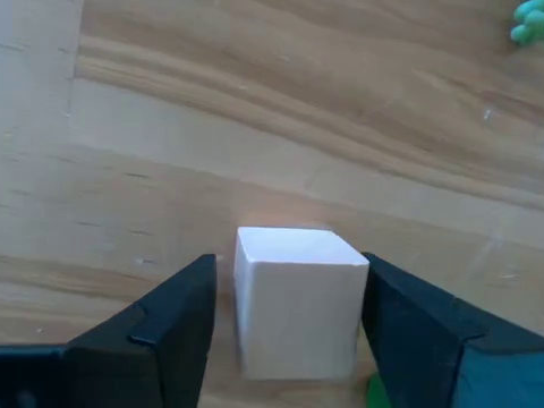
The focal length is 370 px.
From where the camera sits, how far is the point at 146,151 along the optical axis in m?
0.103

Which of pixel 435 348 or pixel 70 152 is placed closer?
pixel 435 348

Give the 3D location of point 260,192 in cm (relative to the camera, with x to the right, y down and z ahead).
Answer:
(-0.4, -0.4, 11.1)

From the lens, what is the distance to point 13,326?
10.7 cm

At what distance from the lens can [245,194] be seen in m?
0.111

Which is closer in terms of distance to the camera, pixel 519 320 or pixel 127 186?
pixel 127 186

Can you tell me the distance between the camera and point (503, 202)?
0.414 feet

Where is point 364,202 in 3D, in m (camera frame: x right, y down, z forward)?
(0.029, -0.001, 0.118)

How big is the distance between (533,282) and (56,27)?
0.173 meters

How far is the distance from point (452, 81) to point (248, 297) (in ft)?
0.294

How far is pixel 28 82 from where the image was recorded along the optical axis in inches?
3.71

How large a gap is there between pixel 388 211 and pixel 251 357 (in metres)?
0.063

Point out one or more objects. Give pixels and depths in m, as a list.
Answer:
- tan cube (299, 312): 0.086 m

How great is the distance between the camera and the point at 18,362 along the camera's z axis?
0.034 metres

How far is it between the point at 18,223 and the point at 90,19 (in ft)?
0.196

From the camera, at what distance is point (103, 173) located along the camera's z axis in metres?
0.102

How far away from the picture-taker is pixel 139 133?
102 mm

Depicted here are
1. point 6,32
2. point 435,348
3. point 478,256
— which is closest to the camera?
point 435,348
